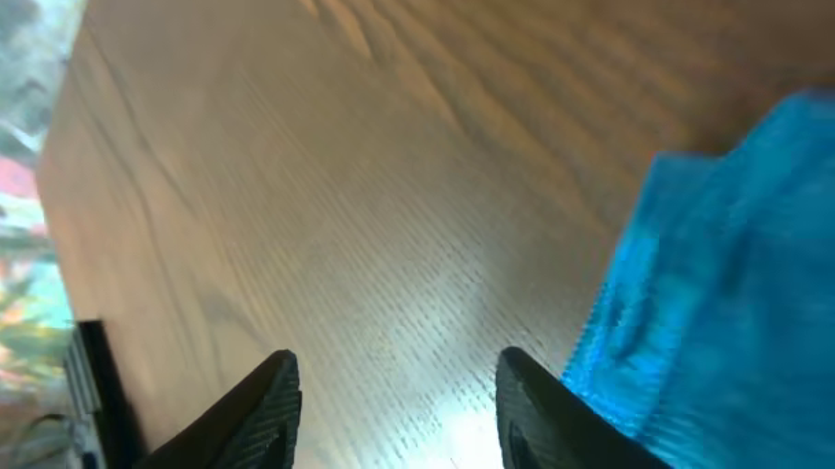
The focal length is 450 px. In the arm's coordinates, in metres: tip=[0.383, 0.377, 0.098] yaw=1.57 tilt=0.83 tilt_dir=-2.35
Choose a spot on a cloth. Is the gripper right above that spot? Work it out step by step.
Cloth: pixel (725, 250)
Going straight down, the gripper lands at: (552, 333)
Error right in the image ≈ 0.057 m
Error up in the image ≈ 0.031 m
Image right, in the arm's axes = (cos(yaw), sin(yaw)) = (cos(1.57), sin(1.57)) = (0.001, 1.000)
Image up, in the arm's axes = (-sin(yaw), cos(yaw)) = (-1.000, 0.001)
Move = error right × image right + error up × image up = 0.057 × (0.001, 1.000) + 0.031 × (-1.000, 0.001) = (-0.031, 0.057) m
Target = tip + move = (0.383, 0.377) + (-0.031, 0.057) = (0.352, 0.434) m
Distance to move = √((-0.031)² + 0.057²) = 0.065 m
Lined up (within 0.02 m)? 0.065 ≥ 0.02, so no
